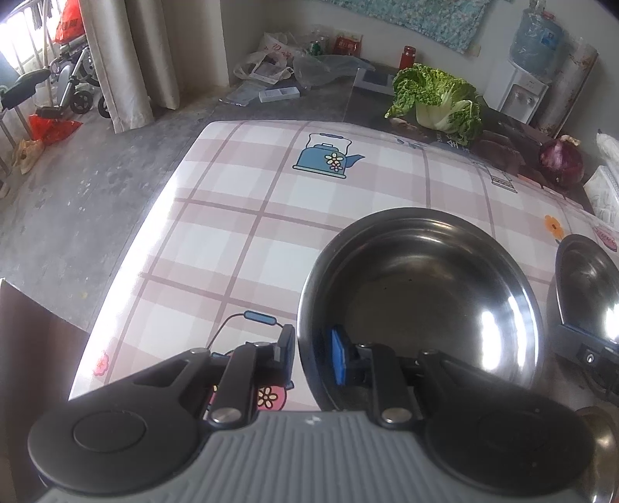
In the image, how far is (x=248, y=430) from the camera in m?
0.055

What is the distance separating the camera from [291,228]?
23.2 cm

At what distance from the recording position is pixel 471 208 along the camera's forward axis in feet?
0.840

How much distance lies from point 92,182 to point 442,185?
123.7 cm

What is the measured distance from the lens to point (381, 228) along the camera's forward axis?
0.171m

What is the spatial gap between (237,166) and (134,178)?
2.949 feet

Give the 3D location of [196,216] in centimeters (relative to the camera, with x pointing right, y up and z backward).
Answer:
(-10.0, 4.0, -23.5)

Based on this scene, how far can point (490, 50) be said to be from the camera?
3.685 feet

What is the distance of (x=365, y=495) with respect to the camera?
38mm

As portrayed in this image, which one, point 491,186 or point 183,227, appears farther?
point 491,186

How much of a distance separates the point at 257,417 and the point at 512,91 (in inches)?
73.87

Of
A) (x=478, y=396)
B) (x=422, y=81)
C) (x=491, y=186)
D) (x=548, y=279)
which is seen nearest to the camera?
(x=478, y=396)

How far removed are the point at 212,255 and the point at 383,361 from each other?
167 mm

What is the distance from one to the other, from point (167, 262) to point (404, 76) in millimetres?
404

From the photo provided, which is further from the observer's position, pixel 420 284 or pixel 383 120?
pixel 383 120

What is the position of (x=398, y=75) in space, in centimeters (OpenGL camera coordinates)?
(12.9, 27.9, -35.0)

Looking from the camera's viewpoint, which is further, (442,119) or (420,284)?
(442,119)

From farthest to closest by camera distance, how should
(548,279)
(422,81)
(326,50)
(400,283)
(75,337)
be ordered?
(326,50)
(75,337)
(422,81)
(548,279)
(400,283)

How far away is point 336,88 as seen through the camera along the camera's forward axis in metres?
1.233

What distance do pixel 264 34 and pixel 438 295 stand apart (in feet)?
5.576

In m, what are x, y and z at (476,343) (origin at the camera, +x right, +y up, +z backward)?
(0.111, -0.055, -0.166)

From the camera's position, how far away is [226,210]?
239mm

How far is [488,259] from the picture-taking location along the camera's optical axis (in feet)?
0.553
